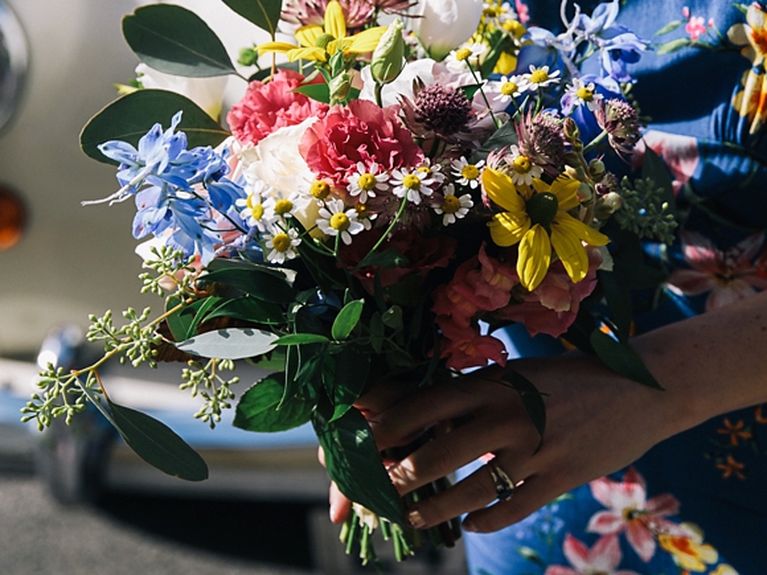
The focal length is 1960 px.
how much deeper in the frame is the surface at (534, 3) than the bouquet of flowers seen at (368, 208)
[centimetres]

I'd say 18 cm.

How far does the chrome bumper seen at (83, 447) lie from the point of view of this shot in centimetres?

Looks like 183 cm.

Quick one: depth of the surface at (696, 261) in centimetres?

Roughly 125 cm.

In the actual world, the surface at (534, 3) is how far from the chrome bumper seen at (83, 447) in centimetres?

roughly 80 cm

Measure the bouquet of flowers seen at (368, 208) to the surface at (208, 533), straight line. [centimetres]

Estimated: 124 cm.

